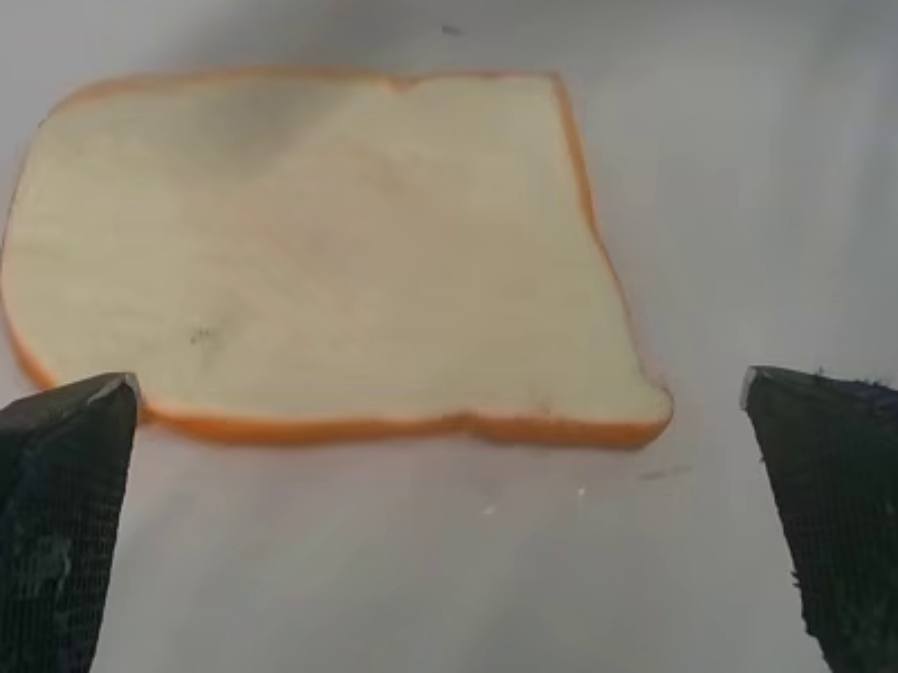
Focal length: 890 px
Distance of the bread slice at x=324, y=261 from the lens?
7.7 inches
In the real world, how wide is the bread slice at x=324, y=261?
5.3 inches
